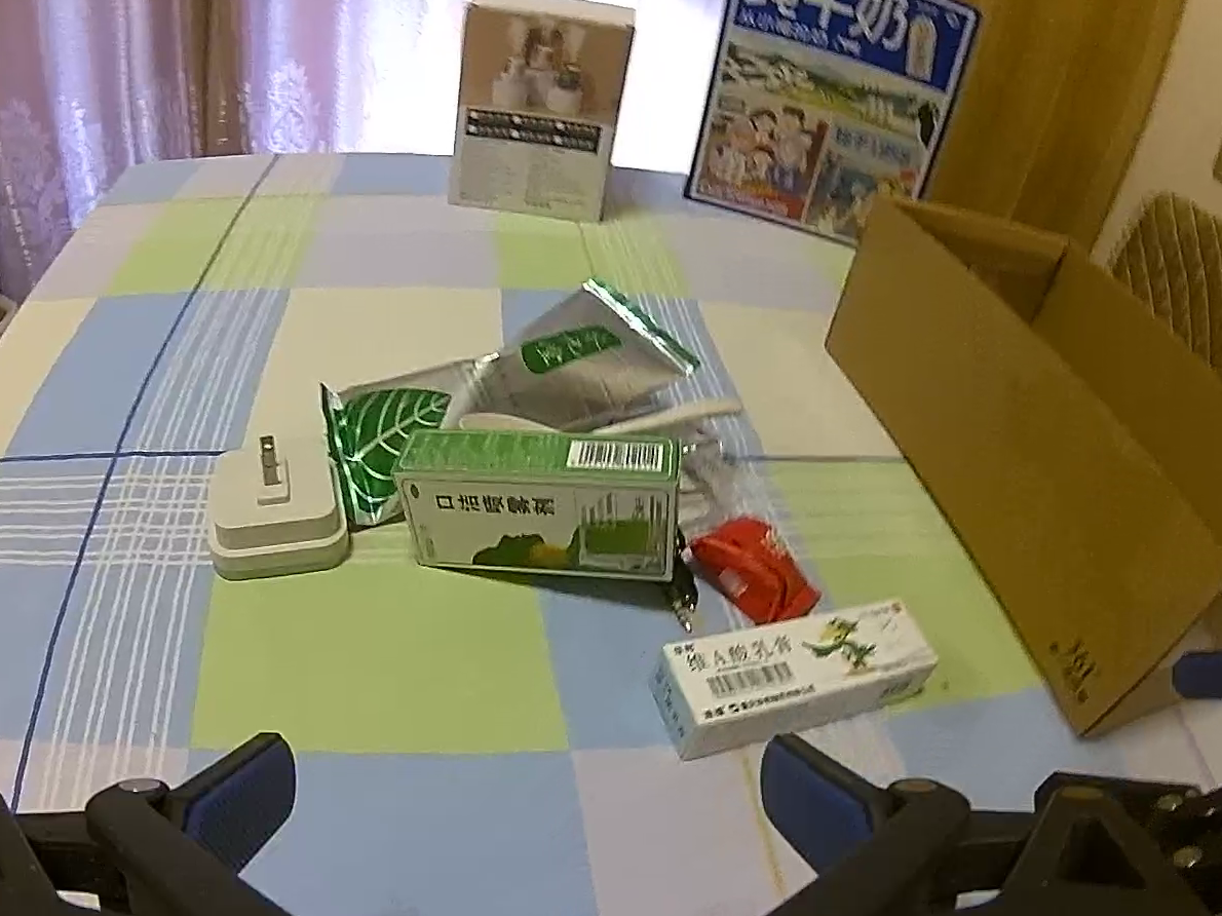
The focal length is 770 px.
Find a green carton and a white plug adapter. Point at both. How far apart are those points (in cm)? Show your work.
Green carton: pixel (545, 510), depth ≈ 30.2 cm
White plug adapter: pixel (278, 521), depth ≈ 31.0 cm
Difference across the image ≈ 11.1 cm
Depth difference = 31.0 − 30.2 = 0.8 cm
Total distance = √(difference across the image² + depth difference²) = √(11.1² + 0.8²) = 11.1 cm
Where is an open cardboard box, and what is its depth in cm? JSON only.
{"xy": [1048, 459], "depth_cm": 31.5}
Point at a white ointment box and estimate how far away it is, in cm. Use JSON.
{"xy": [797, 680], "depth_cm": 28.5}
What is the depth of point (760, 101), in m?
0.574
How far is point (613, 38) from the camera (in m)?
0.474
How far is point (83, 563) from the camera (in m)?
0.314
